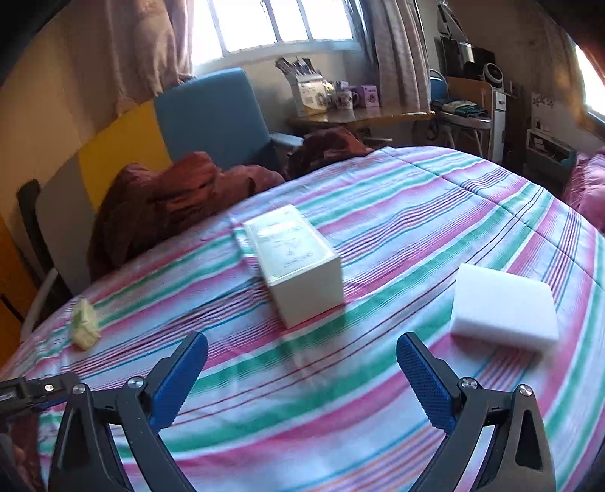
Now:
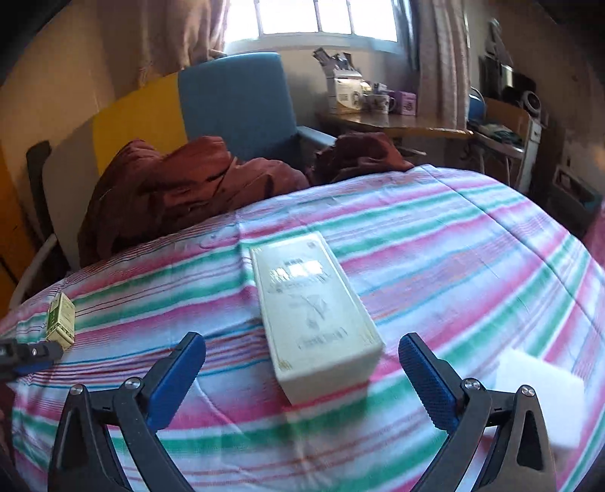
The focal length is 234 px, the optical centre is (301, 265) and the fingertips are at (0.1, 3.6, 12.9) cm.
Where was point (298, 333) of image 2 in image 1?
[282, 260]
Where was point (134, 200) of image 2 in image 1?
[141, 210]
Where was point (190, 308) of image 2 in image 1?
[202, 282]
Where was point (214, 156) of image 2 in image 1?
[204, 167]
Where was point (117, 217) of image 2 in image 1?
[128, 227]
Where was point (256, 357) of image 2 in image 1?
[257, 302]
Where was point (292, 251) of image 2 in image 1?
[273, 218]
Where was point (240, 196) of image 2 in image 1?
[228, 198]
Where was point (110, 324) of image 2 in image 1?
[132, 313]
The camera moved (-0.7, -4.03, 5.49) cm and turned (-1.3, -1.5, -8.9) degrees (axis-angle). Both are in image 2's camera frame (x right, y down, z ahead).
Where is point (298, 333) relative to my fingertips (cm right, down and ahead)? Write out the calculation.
Same point in image 1: (282, 260)
Lens distortion: small
Without the rotation = (282, 260) rotated by (1.3, 1.5, 8.9) degrees = (290, 252)
Disparity in y = 252 - 333 = -81 px
Pixels from centre = 252 - 265 = -13 px
Depth = (focal length * move down - pixels from centre * move ahead) / disparity = (234 * (-4.03) - (-13) * 5.49) / (-81) = (-943.02 - (-71.37)) / (-81) = -871.65 / (-81) = 10.8 cm
Right of the camera = (x - centre x) * depth / focal length = (298 - 301) * 10.8 / 234 = -0.1 cm
Down from the camera = (y - centre y) * depth / focal length = (333 - 265) * 10.8 / 234 = 3.1 cm
From the fingertips = (right, down, depth) - fingertips = (-0.1, 3.1, 10.8) - (0.1, 3.6, 12.9) = (-0.2, -0.5, -2.1) cm
Between the fingers? yes
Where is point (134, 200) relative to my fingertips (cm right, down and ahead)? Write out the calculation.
Same point in image 1: (141, 210)
Lens distortion: too large to triangulate
Depth ≈ 20.8 cm
Right of the camera ≈ -19.2 cm
Down from the camera ≈ -7.4 cm
From the fingertips = (right, down, depth) - fingertips = (-19.2, -7.4, 20.8) - (0.1, 3.6, 12.9) = (-19.3, -11.0, 7.9) cm
Between the fingers? no
